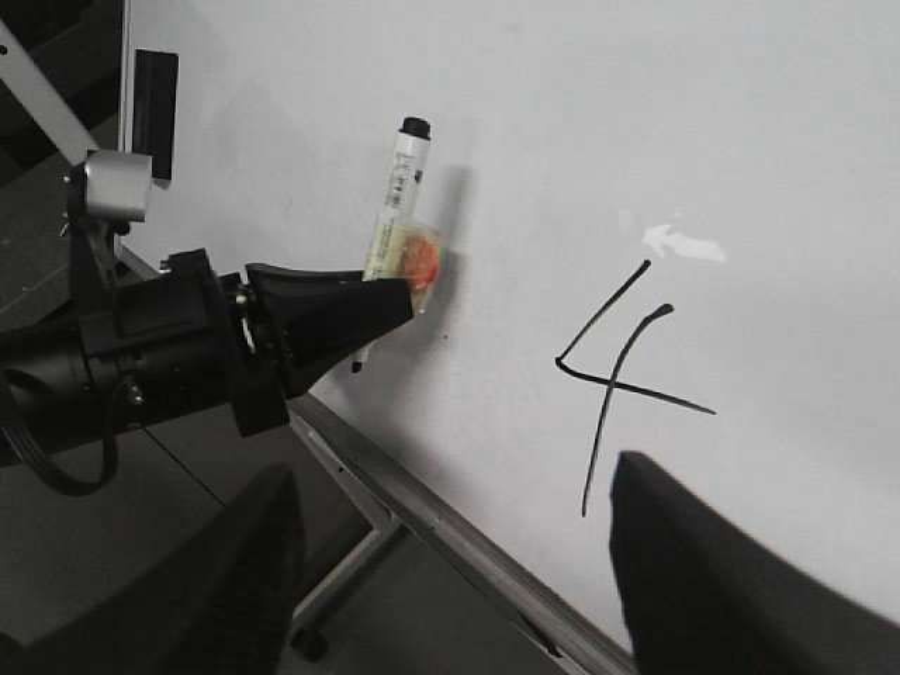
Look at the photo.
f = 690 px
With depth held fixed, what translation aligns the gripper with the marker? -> left: 17 millimeters, then up: 34 millimeters
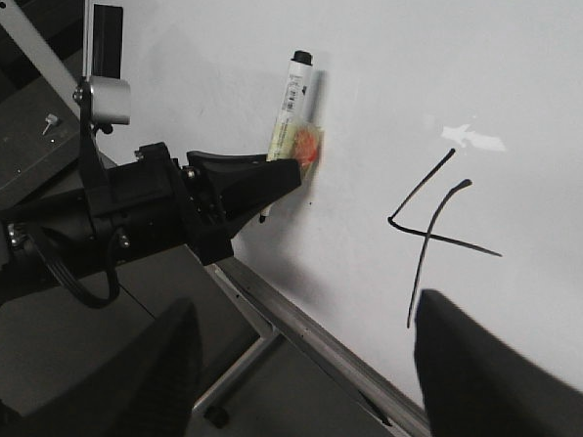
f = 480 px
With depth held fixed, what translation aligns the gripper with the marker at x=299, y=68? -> left: 2 millimeters, then up: 40 millimeters
